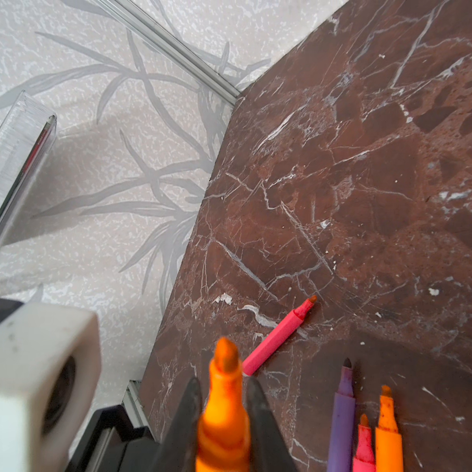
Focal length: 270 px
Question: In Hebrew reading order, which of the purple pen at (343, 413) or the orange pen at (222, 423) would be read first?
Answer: the purple pen

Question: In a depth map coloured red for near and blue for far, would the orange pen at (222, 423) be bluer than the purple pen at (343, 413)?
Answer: no

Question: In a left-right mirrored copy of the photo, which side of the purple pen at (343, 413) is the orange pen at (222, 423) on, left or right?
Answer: right

